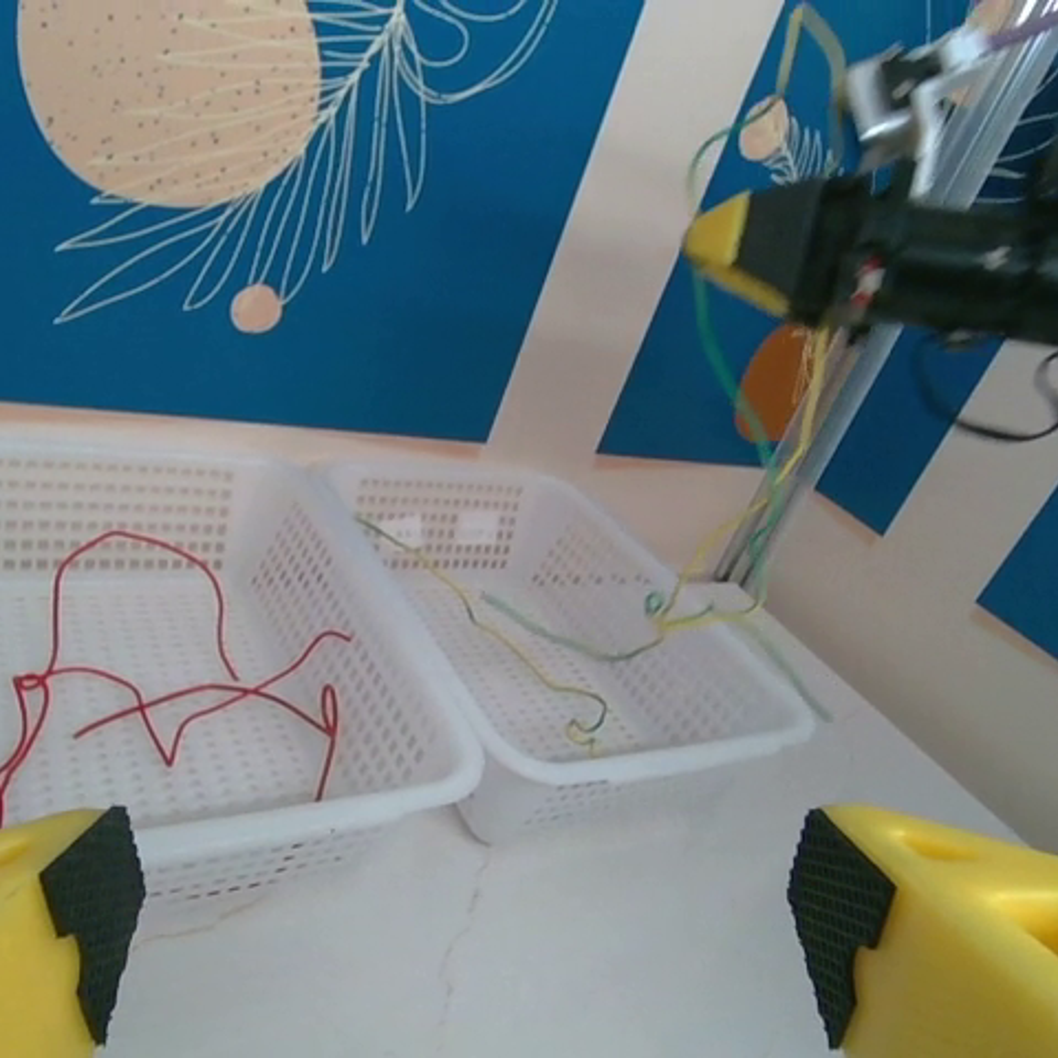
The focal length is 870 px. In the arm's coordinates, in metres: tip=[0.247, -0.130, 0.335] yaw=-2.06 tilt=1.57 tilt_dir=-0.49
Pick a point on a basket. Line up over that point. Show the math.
Basket: at (232, 821)
Going straight down, the gripper lands: below the picture
Error right in the picture ≈ -0.033 m
Error up in the picture ≈ 0.202 m
Picture right, in the arm's axes = (cos(yaw), sin(yaw)) = (cos(-2.06), sin(-2.06)) = (-0.470, -0.883)
Picture up, in the arm's axes = (-sin(yaw), cos(yaw)) = (0.883, -0.470)
Move = error right × picture right + error up × picture up = -0.033 × (-0.470, -0.883) + 0.202 × (0.883, -0.470) = (0.194, -0.066) m
Target = tip + move = (0.247, -0.130) + (0.194, -0.066) = (0.441, -0.196) m
Distance to move = √(0.194² + (-0.066)²) = 0.205 m
Lined up before the move (within 0.02 m)? 0.205 ≥ 0.02, so no
